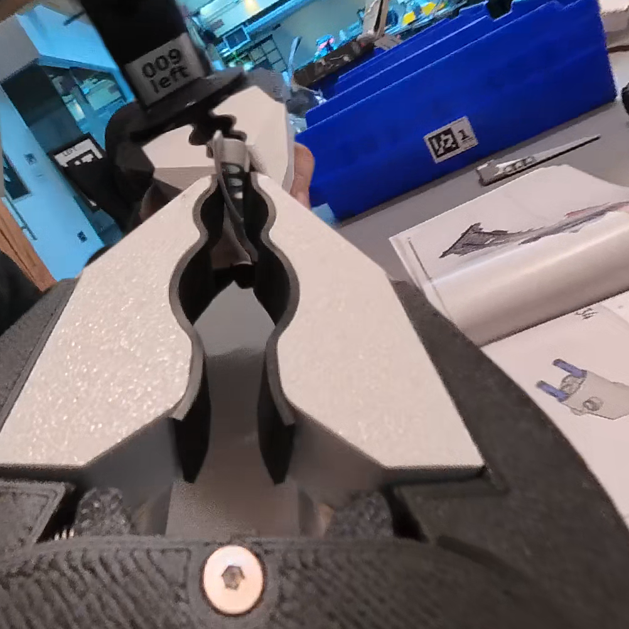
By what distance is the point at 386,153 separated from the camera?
0.483 meters

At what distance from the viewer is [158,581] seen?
0.053 metres

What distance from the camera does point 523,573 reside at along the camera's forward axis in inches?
2.51

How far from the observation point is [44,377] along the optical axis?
72mm

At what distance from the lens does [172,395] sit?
0.240 ft

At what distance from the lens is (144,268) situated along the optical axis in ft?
0.303

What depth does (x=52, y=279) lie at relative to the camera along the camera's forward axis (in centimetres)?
93.4

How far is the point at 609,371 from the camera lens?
0.703ft

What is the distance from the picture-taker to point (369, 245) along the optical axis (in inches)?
17.18
